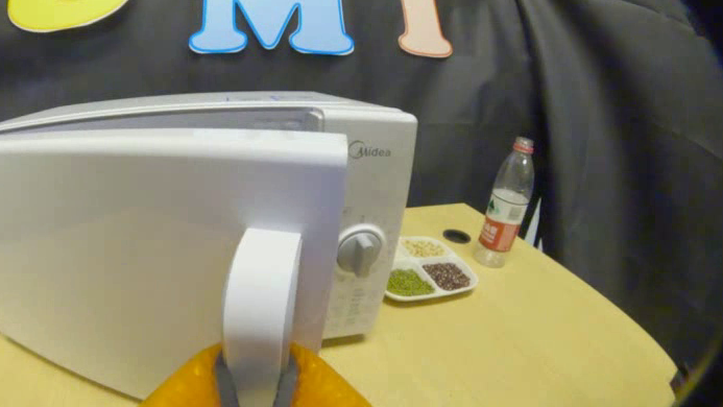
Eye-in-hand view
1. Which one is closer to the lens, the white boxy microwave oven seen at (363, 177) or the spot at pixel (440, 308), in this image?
The white boxy microwave oven seen at (363, 177)
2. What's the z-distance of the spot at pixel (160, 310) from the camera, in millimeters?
138 mm
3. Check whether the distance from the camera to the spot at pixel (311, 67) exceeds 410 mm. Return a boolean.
True
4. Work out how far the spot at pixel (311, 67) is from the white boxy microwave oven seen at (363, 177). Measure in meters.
0.543 m
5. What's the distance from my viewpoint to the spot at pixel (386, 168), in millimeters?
267 mm
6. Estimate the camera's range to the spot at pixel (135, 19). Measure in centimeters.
45.7 cm
